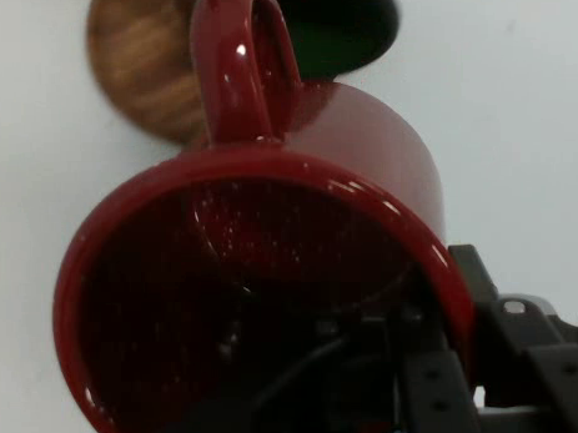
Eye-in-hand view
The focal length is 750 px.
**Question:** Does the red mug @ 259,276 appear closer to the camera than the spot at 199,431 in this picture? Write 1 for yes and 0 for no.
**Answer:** 0

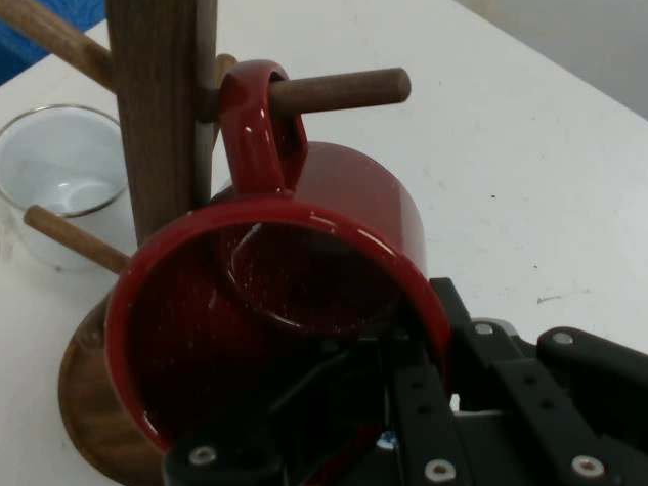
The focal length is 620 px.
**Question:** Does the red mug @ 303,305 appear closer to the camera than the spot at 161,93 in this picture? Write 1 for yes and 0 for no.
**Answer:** 0

